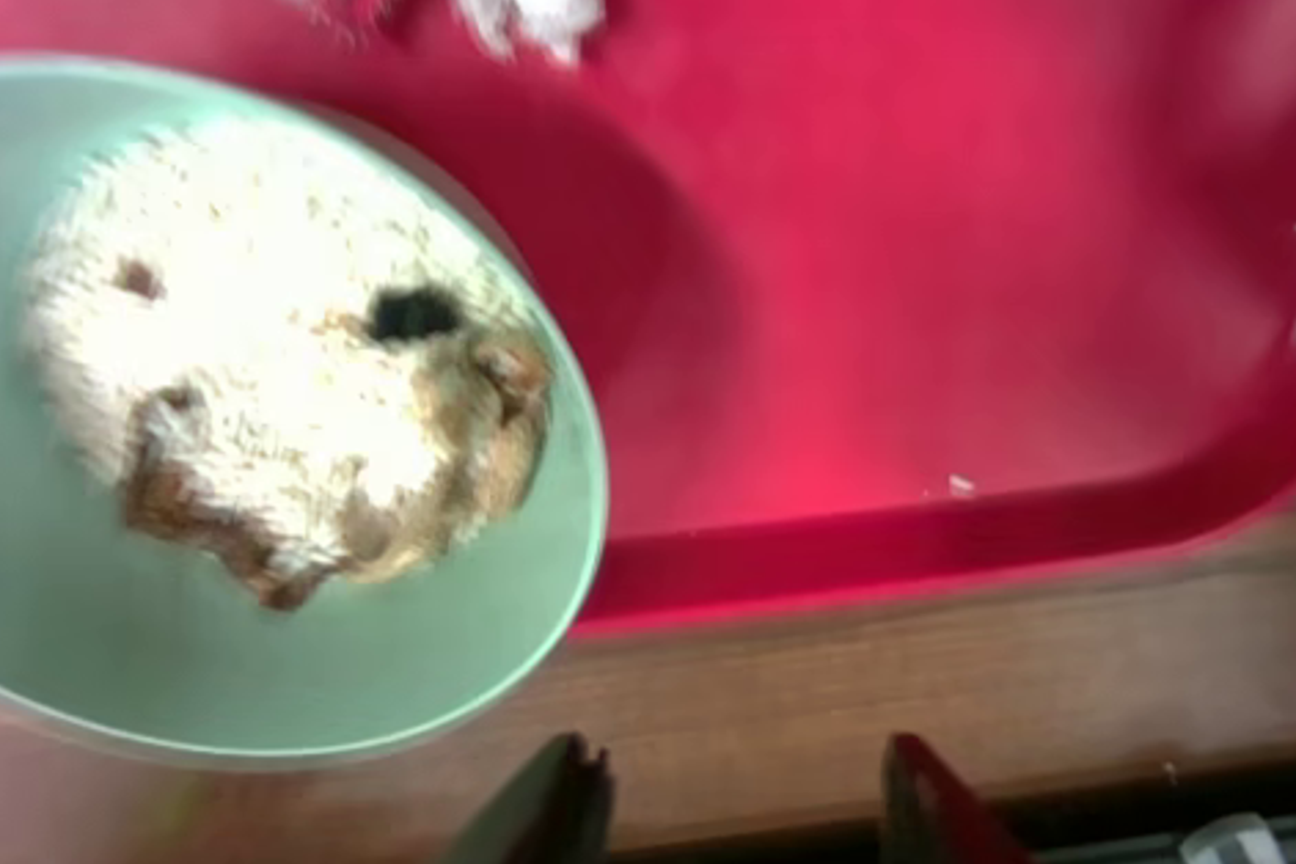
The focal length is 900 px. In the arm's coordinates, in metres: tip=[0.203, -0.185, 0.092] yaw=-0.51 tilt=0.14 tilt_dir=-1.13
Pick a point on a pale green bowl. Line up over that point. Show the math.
Pale green bowl: pixel (92, 623)
Going straight down, the gripper lands at: (685, 368)
Offset right in the picture ≈ -0.113 m
Offset up in the picture ≈ -0.034 m
Picture right, in the arm's axes = (cos(yaw), sin(yaw)) = (cos(-0.51), sin(-0.51)) = (0.873, -0.488)
Picture up, in the arm's axes = (-sin(yaw), cos(yaw)) = (0.488, 0.873)
Move = offset right × picture right + offset up × picture up = -0.113 × (0.873, -0.488) + (-0.034) × (0.488, 0.873) = (-0.115, 0.025) m
Goal = tip + move = (0.203, -0.185) + (-0.115, 0.025) = (0.088, -0.160) m
Distance to move = √((-0.115)² + 0.025²) = 0.118 m
Lined up before the move (within 0.02 m)? 0.118 ≥ 0.02, so no
